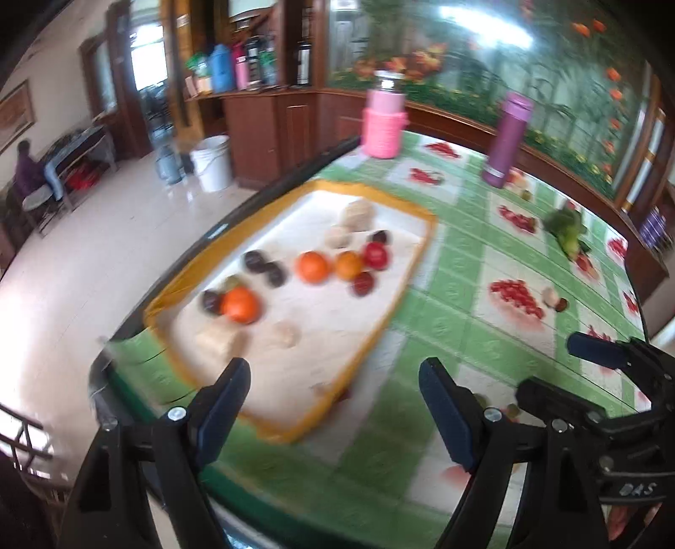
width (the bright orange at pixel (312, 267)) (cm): 3.5
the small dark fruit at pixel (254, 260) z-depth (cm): 26.8
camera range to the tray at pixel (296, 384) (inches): 8.1
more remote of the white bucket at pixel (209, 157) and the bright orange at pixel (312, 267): white bucket
